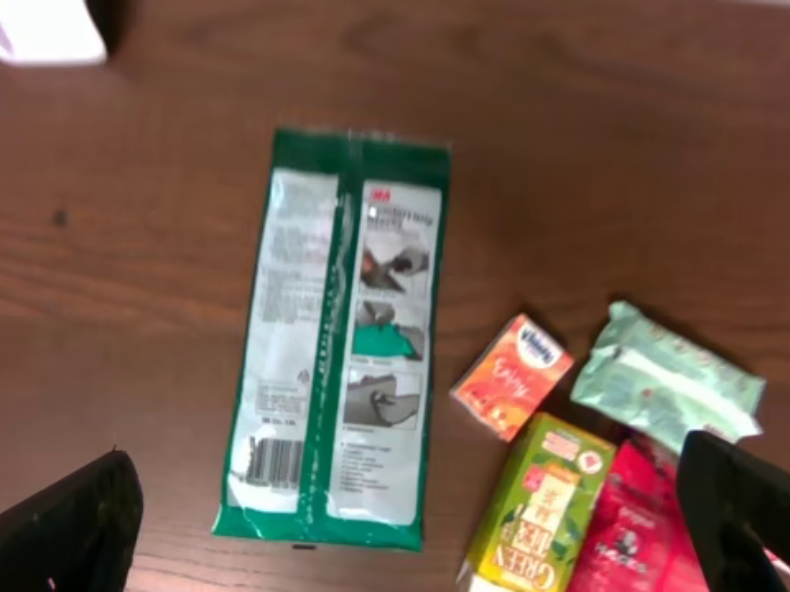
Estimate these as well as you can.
width (the barcode at pixel <274, 471>): 1.3 inches
length estimate for the orange Kleenex tissue pack at pixel <522, 364>: 3.0 inches
the green pack at pixel <529, 536> depth value: 13.5 inches
the packet at pixel <325, 459> length: 11.7 inches
the orange Kleenex tissue pack at pixel <522, 364> distance to camera: 14.7 inches
distance from the packet at pixel <325, 459> to the green pack at pixel <529, 536>: 5.6 inches
grip width for the orange Kleenex tissue pack at pixel <522, 364>: 2.0 inches
